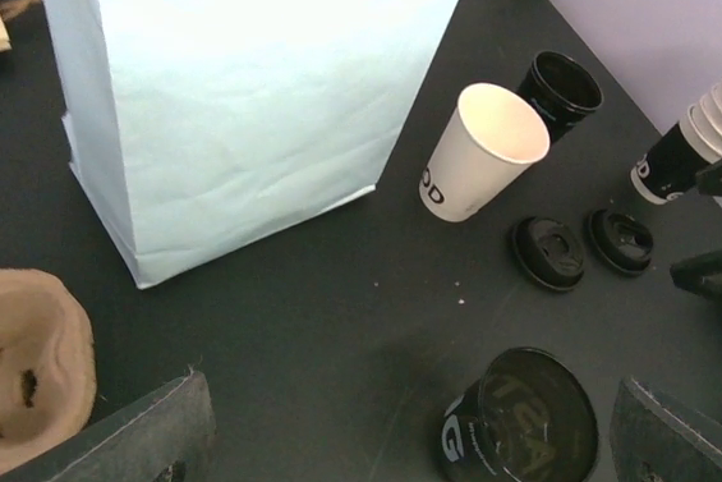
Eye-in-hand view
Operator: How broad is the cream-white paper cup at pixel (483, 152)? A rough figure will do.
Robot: 76 mm
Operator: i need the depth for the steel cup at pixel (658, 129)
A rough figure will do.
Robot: not in this picture
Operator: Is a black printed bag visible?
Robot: no
